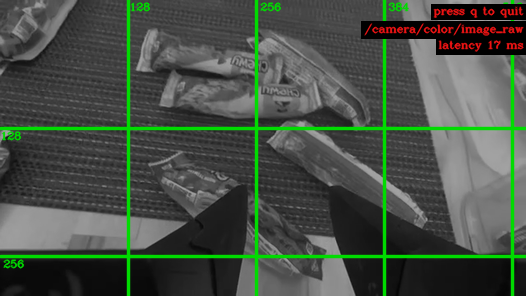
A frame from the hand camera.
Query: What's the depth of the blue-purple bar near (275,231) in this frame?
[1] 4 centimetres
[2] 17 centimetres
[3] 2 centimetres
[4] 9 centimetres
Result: [2] 17 centimetres
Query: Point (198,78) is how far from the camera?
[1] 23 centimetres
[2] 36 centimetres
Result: [1] 23 centimetres
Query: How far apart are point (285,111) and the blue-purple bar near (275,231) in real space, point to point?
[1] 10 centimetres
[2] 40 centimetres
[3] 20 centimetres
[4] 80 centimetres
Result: [1] 10 centimetres
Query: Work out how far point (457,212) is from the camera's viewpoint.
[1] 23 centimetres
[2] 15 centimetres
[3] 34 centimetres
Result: [1] 23 centimetres
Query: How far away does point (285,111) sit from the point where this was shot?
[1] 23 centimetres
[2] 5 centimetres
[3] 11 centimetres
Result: [1] 23 centimetres
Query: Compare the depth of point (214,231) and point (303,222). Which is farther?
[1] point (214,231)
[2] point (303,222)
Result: [2] point (303,222)
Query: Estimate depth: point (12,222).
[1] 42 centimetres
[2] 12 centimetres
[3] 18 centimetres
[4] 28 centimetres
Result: [3] 18 centimetres
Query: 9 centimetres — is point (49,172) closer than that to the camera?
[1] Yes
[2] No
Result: [2] No
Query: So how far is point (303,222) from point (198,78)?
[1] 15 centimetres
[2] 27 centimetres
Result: [1] 15 centimetres
